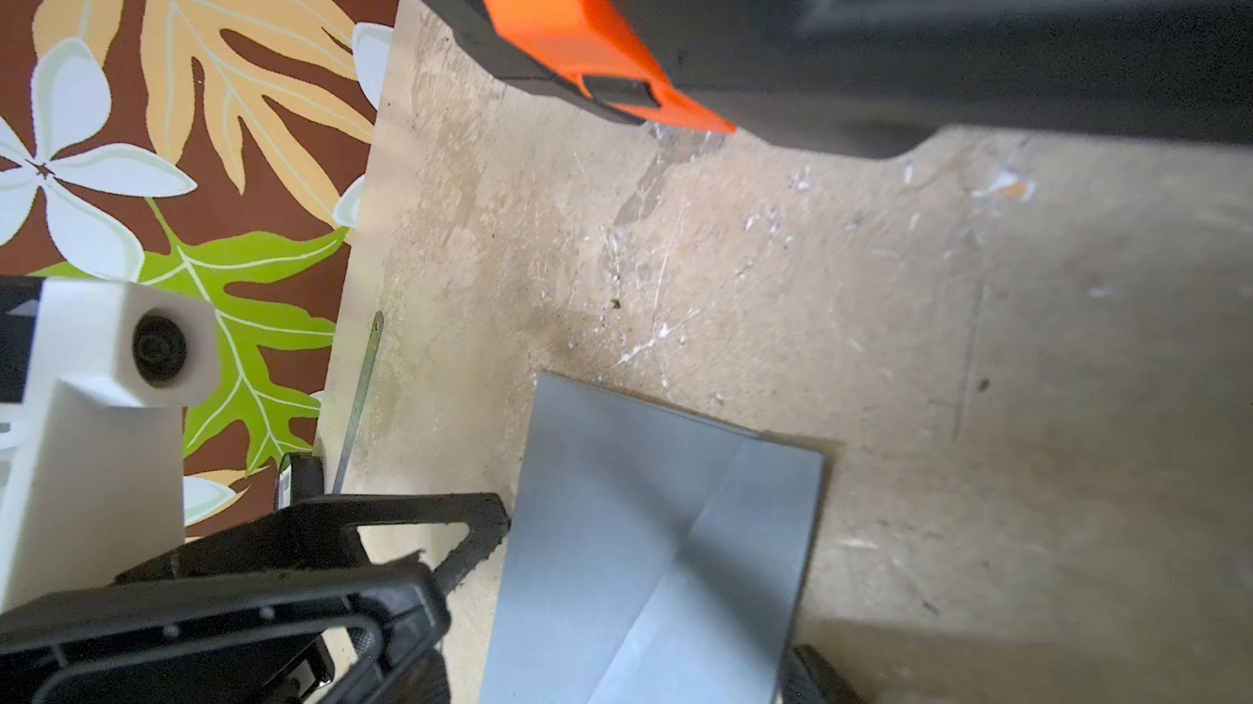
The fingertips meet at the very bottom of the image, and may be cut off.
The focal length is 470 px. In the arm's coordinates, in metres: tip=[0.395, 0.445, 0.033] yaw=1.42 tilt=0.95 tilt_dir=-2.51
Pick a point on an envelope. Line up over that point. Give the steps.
Envelope: at (665, 509)
Going straight down, the gripper lands at: (695, 644)
Gap right in the image ~ -0.009 m
Gap up in the image ~ 0.030 m
Image right, in the arm's axes = (cos(yaw), sin(yaw)) = (cos(1.42), sin(1.42)) = (0.150, 0.989)
Image up, in the arm's axes = (-sin(yaw), cos(yaw)) = (-0.989, 0.150)
Move = gap right * image right + gap up * image up = -0.009 * (0.150, 0.989) + 0.030 * (-0.989, 0.150) = (-0.031, -0.004) m
Goal = tip + move = (0.395, 0.445) + (-0.031, -0.004) = (0.364, 0.441) m
Distance to move = sqrt((-0.031)**2 + (-0.004)**2) = 0.031 m
Already lined up (within 0.02 m)? 0.031 >= 0.02, so no
